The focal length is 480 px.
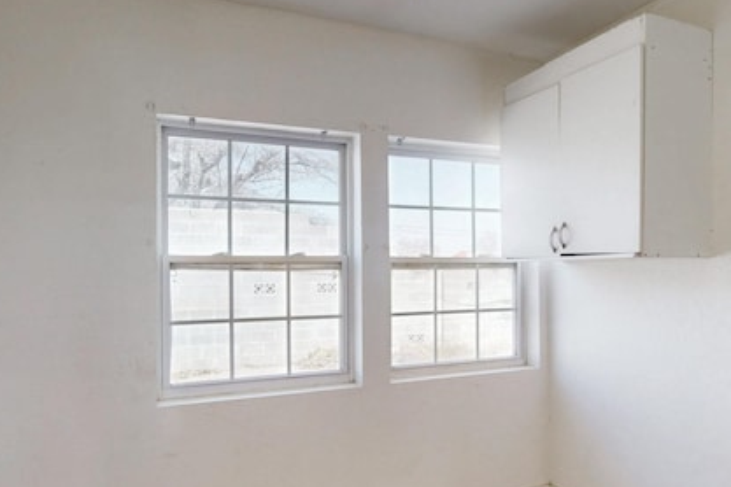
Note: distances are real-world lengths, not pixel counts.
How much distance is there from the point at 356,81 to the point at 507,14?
2.54 feet

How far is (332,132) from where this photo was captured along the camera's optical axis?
2.33 m

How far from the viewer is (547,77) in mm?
2404

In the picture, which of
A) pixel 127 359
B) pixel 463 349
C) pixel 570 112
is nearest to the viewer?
pixel 127 359

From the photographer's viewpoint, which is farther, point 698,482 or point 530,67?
point 530,67

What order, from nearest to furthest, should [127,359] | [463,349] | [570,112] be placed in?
[127,359]
[570,112]
[463,349]

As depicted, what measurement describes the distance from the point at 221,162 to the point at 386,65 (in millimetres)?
958

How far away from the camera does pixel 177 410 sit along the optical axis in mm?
1941

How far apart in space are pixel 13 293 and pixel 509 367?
8.08 ft

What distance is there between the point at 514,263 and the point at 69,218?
2.32 meters

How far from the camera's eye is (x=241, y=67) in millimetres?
2145

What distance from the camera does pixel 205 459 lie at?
1975 mm

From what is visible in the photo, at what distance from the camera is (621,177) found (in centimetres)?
201

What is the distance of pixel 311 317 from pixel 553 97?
154 cm

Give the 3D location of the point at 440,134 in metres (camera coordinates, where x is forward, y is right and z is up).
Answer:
(2.59, 0.38, 0.57)

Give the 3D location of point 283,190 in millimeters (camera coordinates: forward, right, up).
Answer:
(2307, -407, 254)

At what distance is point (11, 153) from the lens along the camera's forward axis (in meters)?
1.75

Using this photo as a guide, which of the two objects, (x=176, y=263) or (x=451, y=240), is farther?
(x=451, y=240)

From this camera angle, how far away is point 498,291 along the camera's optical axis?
2854 millimetres

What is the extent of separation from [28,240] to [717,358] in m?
2.77

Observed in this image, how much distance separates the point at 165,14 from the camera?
2022mm

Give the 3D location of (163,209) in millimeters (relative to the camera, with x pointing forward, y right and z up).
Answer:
(2061, -897, 149)

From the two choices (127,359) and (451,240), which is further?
(451,240)
